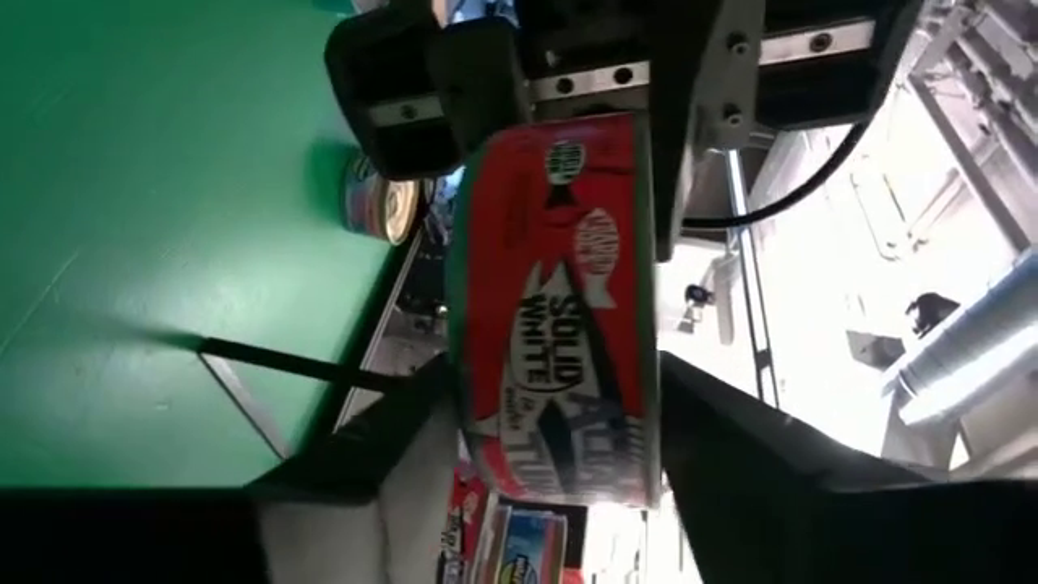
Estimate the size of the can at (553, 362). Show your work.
Real size ~ 7.3 cm
Opposite edges: (545, 123), (558, 501)
Apparent size = sqrt((558 - 545)**2 + (501 - 123)**2) = 378 px
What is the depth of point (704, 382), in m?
0.088
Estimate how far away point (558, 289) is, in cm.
9.0
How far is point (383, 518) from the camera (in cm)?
5.9
